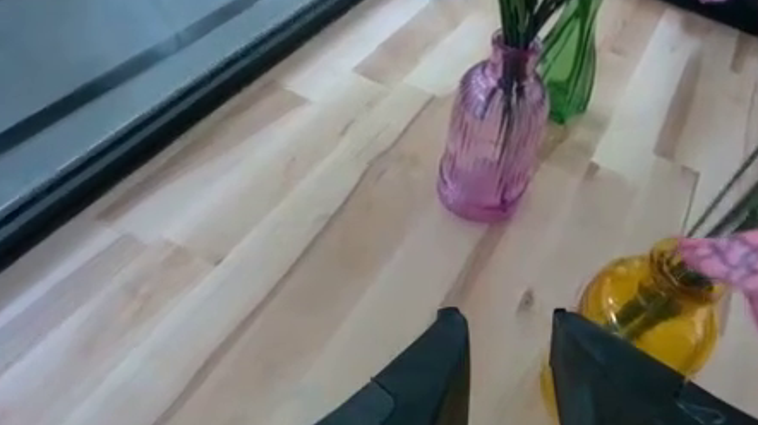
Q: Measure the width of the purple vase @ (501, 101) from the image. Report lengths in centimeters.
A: About 5.8 centimeters across.
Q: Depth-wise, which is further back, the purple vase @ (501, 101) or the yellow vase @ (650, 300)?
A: The more distant is the purple vase.
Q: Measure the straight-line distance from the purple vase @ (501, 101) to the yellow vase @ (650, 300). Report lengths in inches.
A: ~5.9 inches
